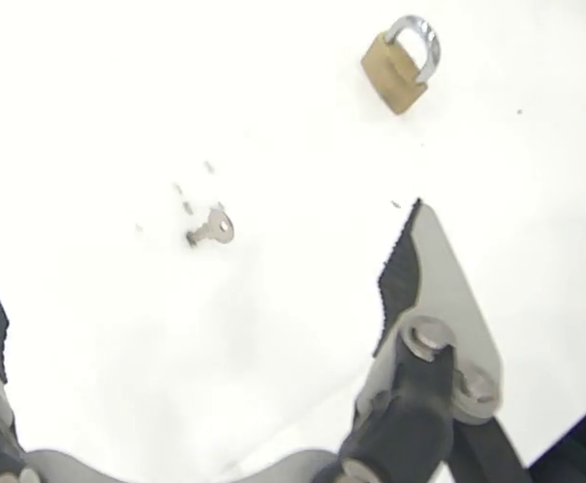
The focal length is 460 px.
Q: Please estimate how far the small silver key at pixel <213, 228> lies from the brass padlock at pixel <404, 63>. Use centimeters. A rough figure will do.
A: The distance is about 15 centimeters.
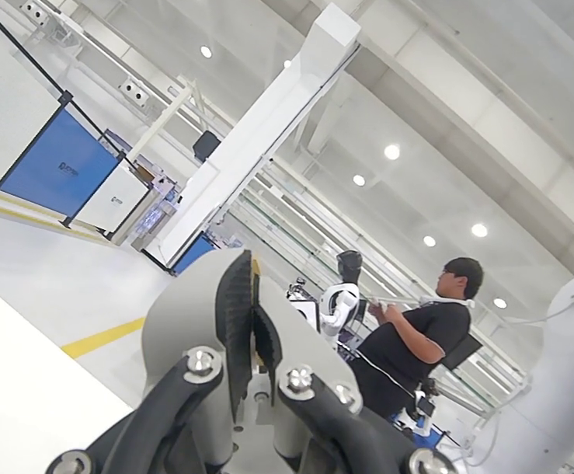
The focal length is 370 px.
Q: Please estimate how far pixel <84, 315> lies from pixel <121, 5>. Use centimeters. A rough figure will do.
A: The distance is about 588 centimeters.
